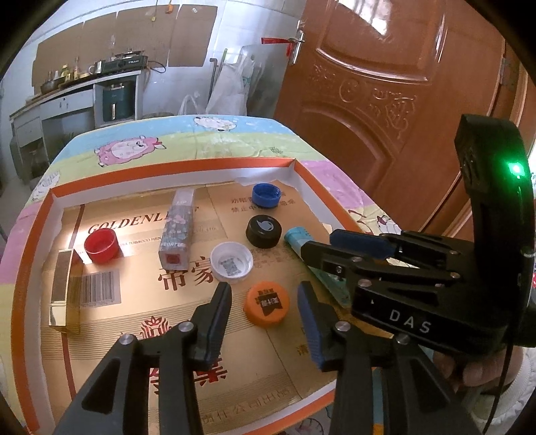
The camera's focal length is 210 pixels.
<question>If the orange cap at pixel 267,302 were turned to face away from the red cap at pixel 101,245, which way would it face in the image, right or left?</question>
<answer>right</answer>
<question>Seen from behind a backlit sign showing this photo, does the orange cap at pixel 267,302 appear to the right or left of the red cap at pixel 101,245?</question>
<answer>left</answer>
